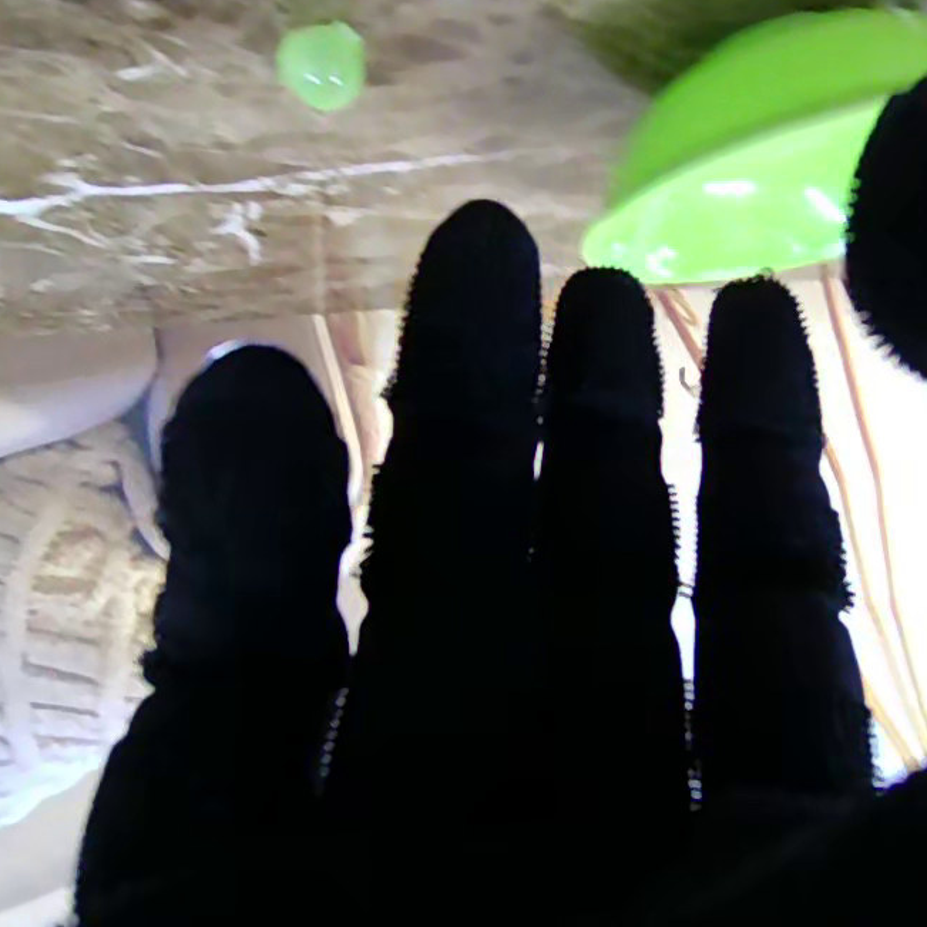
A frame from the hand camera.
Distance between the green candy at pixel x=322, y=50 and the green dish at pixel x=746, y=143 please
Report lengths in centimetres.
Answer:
10.6 centimetres
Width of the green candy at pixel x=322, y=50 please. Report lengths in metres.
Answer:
0.021 metres
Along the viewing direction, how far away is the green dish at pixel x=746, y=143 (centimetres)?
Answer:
19.1 centimetres
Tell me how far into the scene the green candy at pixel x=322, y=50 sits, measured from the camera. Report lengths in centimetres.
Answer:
18.9 centimetres
